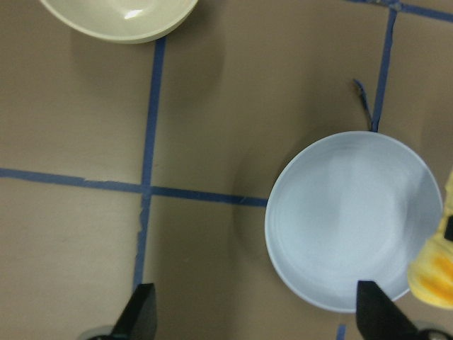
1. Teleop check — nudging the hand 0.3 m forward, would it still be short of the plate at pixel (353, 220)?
nope
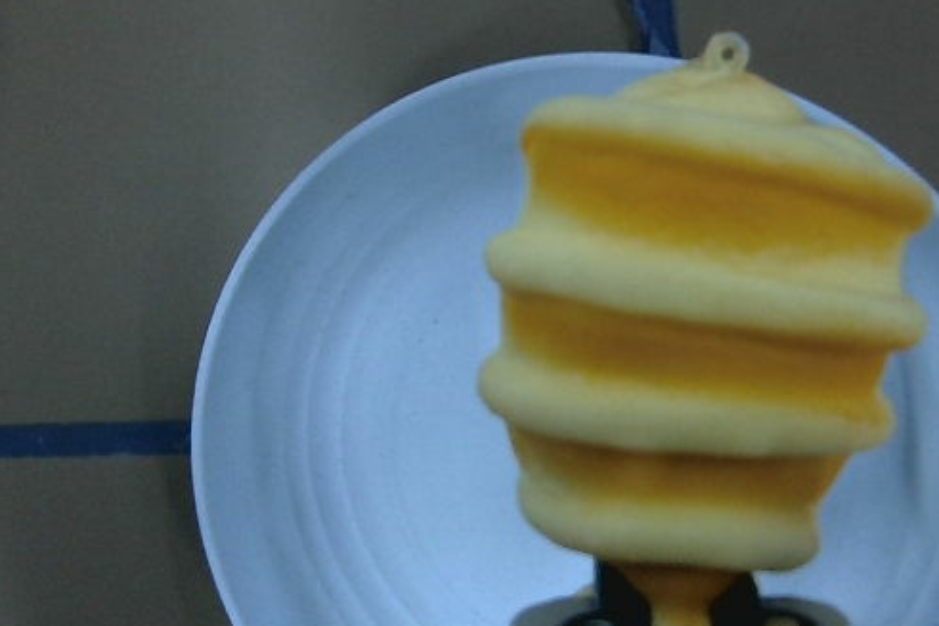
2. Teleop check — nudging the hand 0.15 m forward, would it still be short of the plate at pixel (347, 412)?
nope
